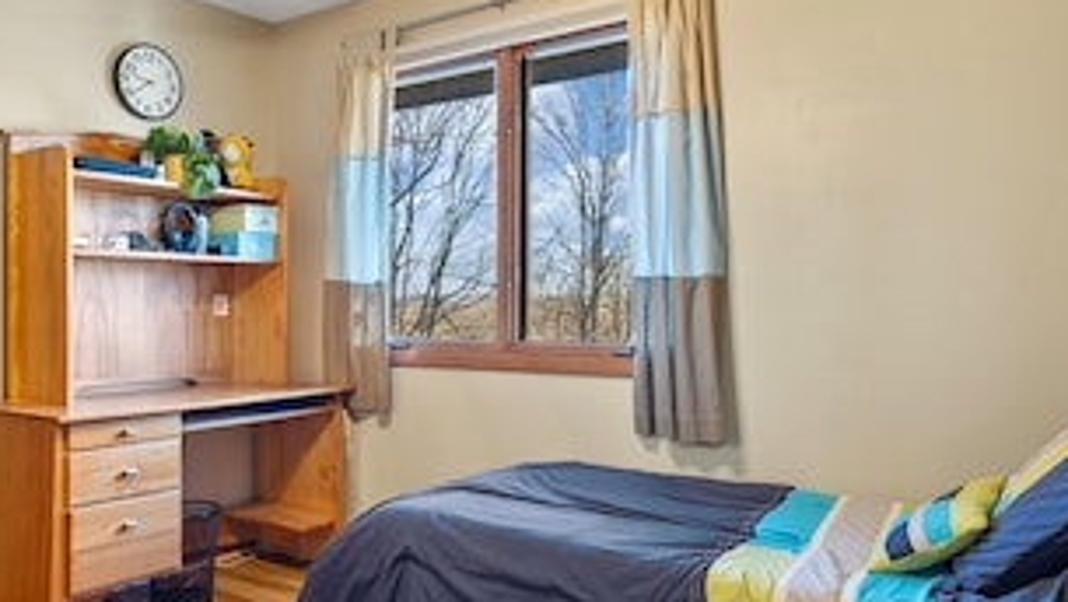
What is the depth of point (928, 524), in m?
1.808
